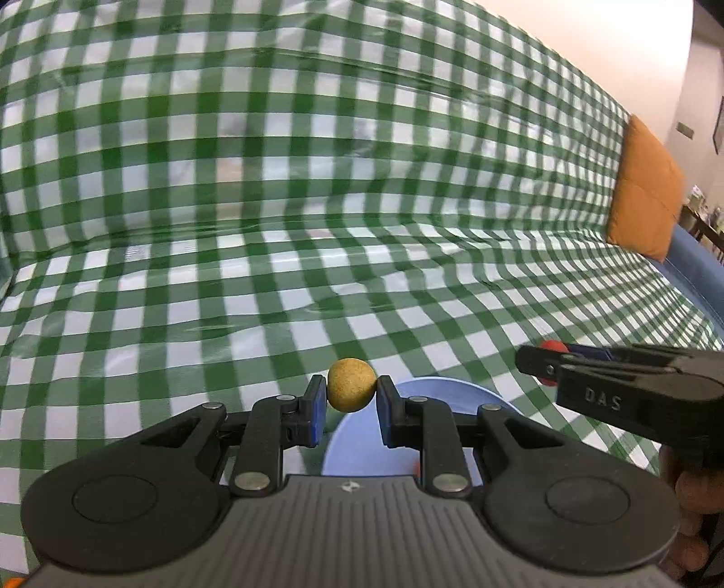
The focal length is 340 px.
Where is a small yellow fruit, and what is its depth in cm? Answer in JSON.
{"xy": [350, 378], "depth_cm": 14.1}
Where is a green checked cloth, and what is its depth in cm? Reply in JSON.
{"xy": [245, 195], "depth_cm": 40.8}
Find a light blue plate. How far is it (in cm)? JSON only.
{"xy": [355, 450], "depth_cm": 24.0}
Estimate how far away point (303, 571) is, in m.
0.038
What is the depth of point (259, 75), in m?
0.329
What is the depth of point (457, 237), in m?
0.546
